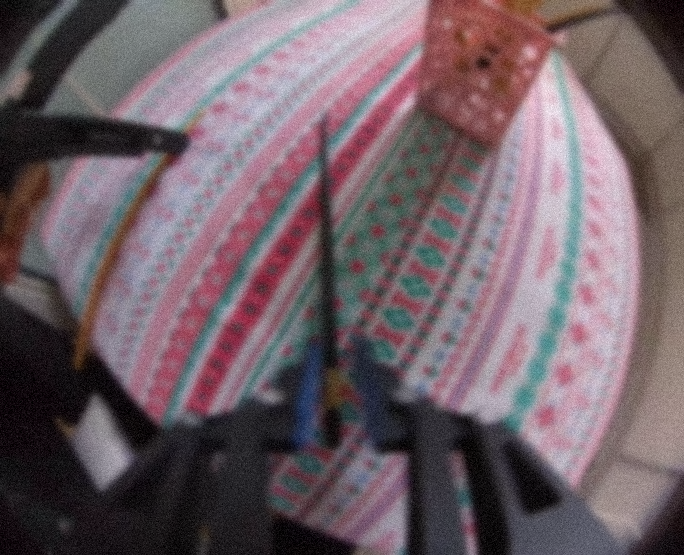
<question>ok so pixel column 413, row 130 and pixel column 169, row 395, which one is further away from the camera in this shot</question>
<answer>pixel column 413, row 130</answer>
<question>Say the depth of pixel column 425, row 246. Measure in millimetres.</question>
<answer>around 130 millimetres</answer>
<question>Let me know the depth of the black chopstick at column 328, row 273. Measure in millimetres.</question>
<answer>around 125 millimetres</answer>
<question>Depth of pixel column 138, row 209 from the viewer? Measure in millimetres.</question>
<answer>around 144 millimetres</answer>
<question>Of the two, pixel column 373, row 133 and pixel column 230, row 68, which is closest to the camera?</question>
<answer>pixel column 373, row 133</answer>
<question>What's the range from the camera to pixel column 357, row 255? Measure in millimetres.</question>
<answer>around 131 millimetres</answer>
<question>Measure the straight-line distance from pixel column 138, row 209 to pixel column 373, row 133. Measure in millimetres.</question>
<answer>around 170 millimetres</answer>
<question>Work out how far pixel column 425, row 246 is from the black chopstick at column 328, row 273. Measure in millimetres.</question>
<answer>around 52 millimetres</answer>
